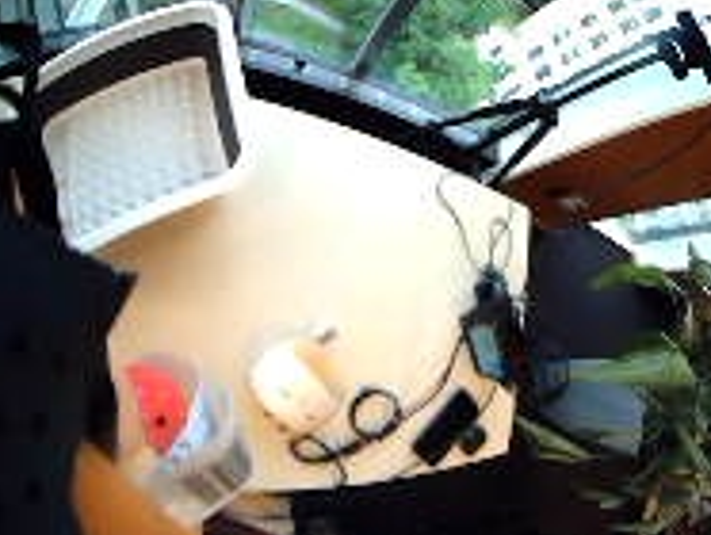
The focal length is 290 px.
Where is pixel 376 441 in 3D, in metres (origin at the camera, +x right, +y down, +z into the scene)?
(0.023, 0.281, 0.423)

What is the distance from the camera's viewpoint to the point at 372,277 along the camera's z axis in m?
0.466

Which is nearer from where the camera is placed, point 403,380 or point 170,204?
point 170,204

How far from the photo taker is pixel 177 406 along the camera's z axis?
301mm

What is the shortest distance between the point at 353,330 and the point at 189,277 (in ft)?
0.821

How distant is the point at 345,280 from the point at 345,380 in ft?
0.506

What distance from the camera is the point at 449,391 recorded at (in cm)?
48.9

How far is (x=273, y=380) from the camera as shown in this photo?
0.328 m

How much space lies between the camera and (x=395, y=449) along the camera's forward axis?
44.8cm

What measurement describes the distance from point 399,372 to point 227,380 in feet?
0.870

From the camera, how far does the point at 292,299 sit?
1.396 feet

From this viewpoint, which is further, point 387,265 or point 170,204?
point 387,265

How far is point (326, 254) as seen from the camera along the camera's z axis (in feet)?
1.470

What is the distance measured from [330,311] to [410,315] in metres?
0.136

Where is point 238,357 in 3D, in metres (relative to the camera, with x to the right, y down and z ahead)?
(-0.168, 0.123, 0.394)

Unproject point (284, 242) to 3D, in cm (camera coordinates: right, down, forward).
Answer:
(-10.5, -3.6, 43.1)

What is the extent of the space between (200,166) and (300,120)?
0.176m

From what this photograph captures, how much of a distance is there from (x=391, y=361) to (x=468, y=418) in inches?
7.90

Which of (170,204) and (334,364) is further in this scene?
(334,364)

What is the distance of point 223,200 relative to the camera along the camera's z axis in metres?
0.407

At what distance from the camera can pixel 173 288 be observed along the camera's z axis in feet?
1.227
